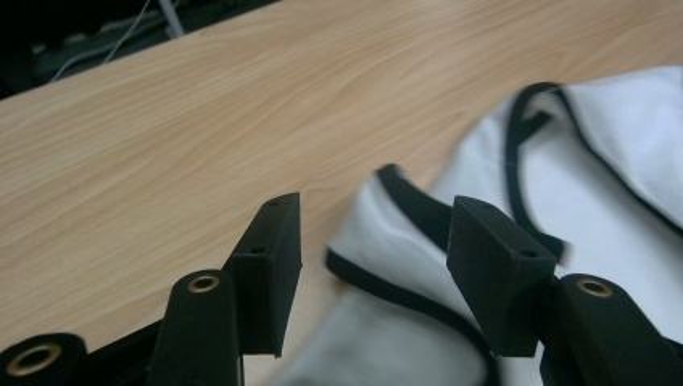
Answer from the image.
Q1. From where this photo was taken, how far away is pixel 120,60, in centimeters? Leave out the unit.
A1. 25.7

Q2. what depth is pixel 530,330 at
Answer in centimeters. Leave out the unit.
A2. 7.3

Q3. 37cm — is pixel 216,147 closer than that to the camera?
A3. yep

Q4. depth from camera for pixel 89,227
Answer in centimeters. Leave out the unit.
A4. 17.2

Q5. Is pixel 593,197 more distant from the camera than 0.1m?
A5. yep

